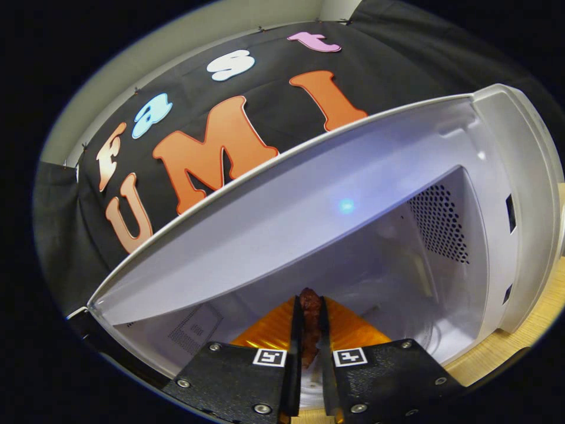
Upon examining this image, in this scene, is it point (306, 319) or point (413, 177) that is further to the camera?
point (306, 319)

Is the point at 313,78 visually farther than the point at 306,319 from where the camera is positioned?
Yes

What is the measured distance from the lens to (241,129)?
1.581 ft

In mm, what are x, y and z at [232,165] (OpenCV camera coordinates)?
(-140, -142, 487)

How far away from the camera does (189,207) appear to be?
503 mm

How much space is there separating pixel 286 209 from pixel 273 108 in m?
0.55

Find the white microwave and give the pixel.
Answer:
[401, 247]

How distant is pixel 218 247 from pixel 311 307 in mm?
87

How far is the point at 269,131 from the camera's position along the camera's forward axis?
0.48m

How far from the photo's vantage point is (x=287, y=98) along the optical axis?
1.552ft

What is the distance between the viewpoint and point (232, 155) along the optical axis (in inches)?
19.14

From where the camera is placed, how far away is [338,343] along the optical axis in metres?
0.06

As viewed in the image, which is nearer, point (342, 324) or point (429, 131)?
point (429, 131)

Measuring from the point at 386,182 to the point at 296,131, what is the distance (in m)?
0.49

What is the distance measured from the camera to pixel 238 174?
48.8 cm

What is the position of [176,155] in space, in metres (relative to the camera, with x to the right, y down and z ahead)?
(-0.341, -0.199, 0.500)

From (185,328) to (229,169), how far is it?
43.2cm

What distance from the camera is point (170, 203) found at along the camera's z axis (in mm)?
508
